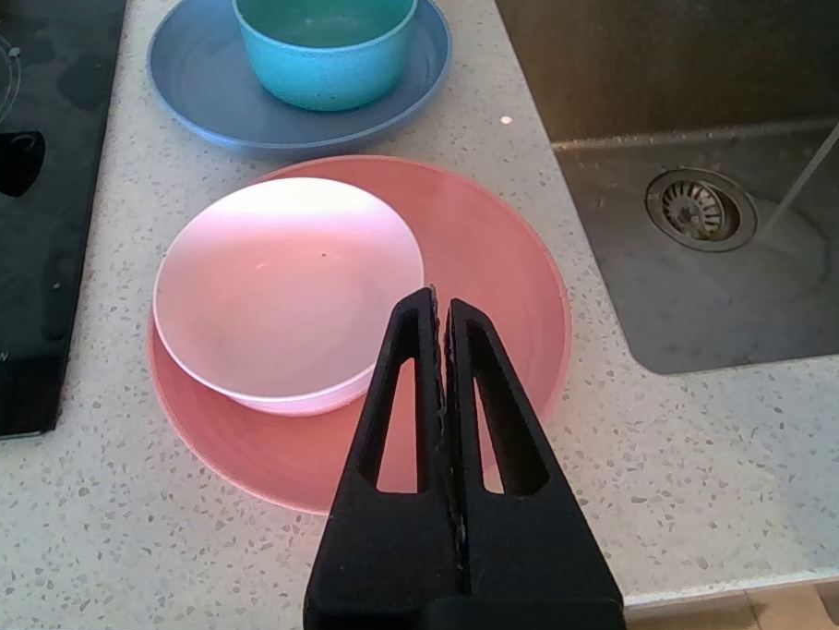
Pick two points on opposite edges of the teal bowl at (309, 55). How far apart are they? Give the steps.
True size ≈ 9.9 cm
Opposite edges: (247, 55), (408, 55)
Size in the image = 408 - 247 = 161 px
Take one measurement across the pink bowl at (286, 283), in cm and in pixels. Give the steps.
True size ≈ 11.8 cm
Opposite edges: (226, 395), (340, 183)
Size in the image = √((340 - 226)² + (395 - 183)²) = 241 px
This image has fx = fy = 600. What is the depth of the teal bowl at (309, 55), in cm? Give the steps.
Depth = focal length × true size / size in the image = 600 × 9.9 / 161 = 36.9 cm
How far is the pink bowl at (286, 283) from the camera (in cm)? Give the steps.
Depth = focal length × true size / size in the image = 600 × 11.8 / 241 = 29.4 cm
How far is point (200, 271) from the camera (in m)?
0.291
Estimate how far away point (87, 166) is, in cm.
37.1
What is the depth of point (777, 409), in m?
0.292
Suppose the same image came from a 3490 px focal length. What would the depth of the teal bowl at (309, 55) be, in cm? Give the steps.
Depth = focal length × true size / size in the image = 3490 × 9.9 / 161 = 214.6 cm
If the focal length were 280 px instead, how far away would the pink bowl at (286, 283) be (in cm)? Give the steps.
Depth = focal length × true size / size in the image = 280 × 11.8 / 241 = 13.7 cm
